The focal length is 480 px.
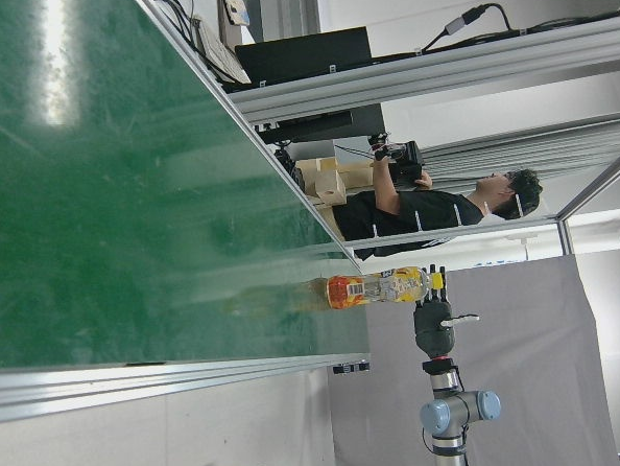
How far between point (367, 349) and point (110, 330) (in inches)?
49.87

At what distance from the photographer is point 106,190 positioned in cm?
26.9

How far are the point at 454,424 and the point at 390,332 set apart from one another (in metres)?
0.57

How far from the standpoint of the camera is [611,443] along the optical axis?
151.1cm

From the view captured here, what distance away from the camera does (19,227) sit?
20.6cm

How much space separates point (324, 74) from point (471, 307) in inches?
48.95

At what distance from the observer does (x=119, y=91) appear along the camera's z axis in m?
0.29

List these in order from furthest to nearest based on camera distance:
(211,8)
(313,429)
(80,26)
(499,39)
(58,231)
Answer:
(313,429), (211,8), (499,39), (80,26), (58,231)

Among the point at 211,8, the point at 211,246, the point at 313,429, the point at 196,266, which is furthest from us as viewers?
the point at 313,429

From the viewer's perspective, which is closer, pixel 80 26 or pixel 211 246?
pixel 80 26

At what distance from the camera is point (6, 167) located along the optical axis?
0.20m

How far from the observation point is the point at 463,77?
697 mm

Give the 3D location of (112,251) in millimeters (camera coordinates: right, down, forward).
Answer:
(-109, 10, 266)

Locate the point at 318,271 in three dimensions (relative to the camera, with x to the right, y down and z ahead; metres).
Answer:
(0.016, 0.069, 0.875)

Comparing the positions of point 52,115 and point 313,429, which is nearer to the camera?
point 52,115

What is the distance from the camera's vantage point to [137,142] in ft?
1.01

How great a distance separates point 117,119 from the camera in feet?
0.95

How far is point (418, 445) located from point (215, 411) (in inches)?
41.36

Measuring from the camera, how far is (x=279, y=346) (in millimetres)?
565

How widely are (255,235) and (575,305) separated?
4.855 ft

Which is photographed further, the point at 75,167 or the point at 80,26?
the point at 80,26

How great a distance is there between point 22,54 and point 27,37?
1.1cm

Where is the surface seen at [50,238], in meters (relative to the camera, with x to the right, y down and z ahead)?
(-0.119, 0.003, 0.223)
